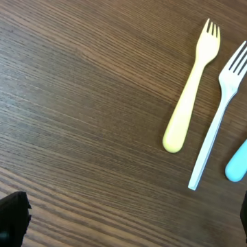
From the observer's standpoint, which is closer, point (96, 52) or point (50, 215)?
point (50, 215)

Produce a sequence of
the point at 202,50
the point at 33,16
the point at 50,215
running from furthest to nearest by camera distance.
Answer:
the point at 202,50 > the point at 33,16 > the point at 50,215

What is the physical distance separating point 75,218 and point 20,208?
121 mm

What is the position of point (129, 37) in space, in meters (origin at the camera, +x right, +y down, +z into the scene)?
(0.007, -0.091, 0.235)

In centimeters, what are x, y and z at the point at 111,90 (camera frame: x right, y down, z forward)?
(-1.2, -3.3, 22.3)

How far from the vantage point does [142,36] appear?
23.8cm

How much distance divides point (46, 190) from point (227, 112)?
204mm

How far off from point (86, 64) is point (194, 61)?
118mm

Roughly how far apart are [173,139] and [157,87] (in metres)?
0.06

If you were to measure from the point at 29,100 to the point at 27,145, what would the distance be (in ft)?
0.13

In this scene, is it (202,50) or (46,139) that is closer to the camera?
(46,139)

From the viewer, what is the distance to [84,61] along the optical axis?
0.22 meters

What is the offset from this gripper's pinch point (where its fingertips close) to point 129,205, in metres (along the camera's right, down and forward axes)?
(0.002, 0.044, 0.116)

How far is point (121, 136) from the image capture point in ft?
0.72

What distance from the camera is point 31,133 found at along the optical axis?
0.670ft

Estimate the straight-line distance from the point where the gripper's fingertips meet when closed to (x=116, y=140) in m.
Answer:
0.12

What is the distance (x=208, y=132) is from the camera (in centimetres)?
23.5

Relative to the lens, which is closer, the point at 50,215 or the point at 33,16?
the point at 50,215

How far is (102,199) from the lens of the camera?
0.682 ft

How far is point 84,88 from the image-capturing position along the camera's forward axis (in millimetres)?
218

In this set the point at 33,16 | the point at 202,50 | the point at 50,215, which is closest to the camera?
the point at 50,215

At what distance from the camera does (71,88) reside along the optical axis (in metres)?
0.22

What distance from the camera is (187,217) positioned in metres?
0.22

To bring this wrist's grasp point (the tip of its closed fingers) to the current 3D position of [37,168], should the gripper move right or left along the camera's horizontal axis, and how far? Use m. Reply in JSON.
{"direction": "left", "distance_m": 0.080}

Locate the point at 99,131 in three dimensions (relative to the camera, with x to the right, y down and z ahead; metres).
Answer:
(-0.022, 0.008, 0.216)

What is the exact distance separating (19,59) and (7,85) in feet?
0.09

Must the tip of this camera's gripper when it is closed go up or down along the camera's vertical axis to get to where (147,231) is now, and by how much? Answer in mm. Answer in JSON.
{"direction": "down", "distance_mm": 70}
